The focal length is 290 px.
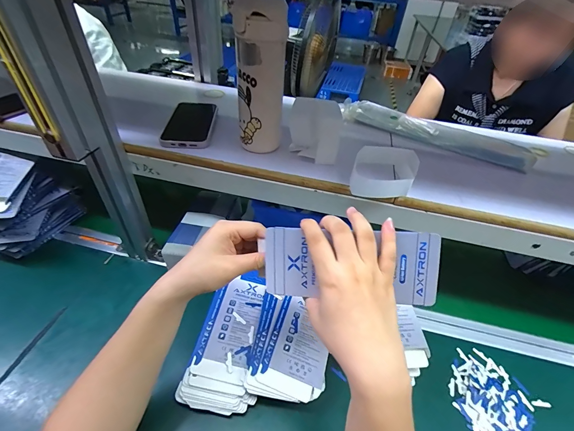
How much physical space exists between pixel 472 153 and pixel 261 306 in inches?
16.99

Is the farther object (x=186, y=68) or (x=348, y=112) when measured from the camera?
(x=186, y=68)

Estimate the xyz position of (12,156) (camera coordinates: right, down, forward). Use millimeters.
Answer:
(-496, -106, 518)

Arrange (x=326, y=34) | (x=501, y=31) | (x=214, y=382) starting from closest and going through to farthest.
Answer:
(x=214, y=382), (x=501, y=31), (x=326, y=34)

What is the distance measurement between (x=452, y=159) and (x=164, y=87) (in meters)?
0.599

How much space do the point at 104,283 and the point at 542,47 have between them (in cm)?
111.9

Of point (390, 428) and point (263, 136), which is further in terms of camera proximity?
point (263, 136)

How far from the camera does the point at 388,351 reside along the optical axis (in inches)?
9.35

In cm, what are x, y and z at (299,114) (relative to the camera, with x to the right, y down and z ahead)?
(1.8, -14.7, 41.7)

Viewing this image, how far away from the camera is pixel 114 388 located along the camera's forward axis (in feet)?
0.996

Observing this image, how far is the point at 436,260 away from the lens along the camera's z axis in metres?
0.286

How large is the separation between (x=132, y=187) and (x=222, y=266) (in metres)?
0.289

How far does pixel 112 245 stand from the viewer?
58.3cm

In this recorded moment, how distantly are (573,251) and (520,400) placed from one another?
9.08 inches

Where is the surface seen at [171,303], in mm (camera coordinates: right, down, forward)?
(-123, 94, 306)

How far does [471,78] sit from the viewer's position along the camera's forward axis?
0.871 meters

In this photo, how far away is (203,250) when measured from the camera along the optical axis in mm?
306

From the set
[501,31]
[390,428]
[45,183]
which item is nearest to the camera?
[390,428]

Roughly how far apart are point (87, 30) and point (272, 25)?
1.247 meters

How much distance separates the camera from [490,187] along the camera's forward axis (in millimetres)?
442

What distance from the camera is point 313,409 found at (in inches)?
15.72

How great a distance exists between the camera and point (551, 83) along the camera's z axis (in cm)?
81.8

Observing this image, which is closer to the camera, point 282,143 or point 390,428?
point 390,428
